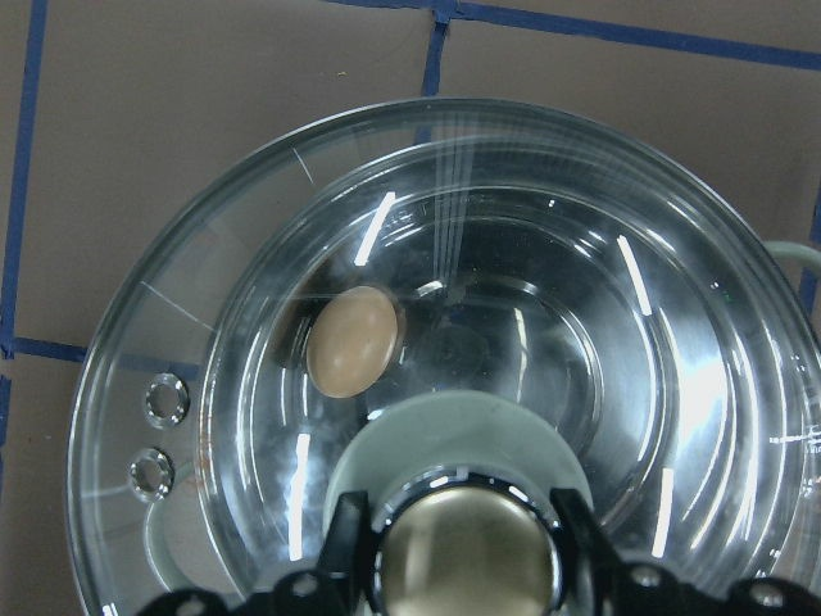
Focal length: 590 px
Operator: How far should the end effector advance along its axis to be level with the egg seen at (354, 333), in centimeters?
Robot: 12.0 centimeters
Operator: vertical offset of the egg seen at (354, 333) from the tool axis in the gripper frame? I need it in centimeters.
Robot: Up: 3.6 centimeters
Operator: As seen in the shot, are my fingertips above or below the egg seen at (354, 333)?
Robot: Below
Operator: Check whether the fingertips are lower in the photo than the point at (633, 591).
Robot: No
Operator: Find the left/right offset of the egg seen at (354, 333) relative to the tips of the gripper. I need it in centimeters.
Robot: Left: 4.0 centimeters
